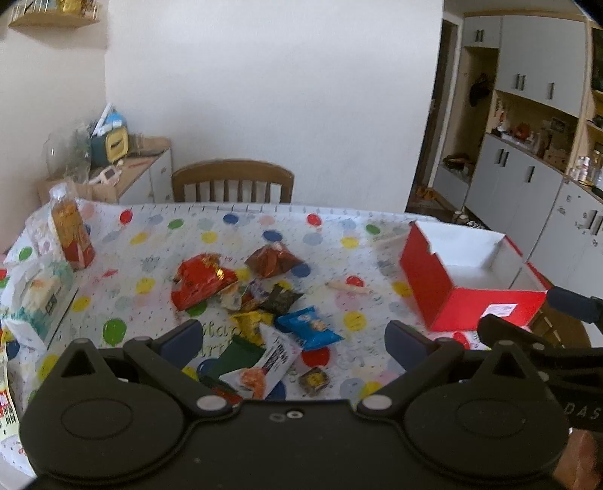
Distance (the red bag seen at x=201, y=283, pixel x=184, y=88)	107.1 centimeters
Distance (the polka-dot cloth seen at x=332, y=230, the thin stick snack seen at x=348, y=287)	20.9 centimeters
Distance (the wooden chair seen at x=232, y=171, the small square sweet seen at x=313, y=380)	82.8 centimeters
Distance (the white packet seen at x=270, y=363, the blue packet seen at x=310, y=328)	8.8 centimeters
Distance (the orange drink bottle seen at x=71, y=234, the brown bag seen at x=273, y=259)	42.2 centimeters
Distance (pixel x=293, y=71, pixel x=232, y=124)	37.5 centimeters
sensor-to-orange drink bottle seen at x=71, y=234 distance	43.4 centimeters
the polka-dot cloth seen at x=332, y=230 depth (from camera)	68.5 centimeters
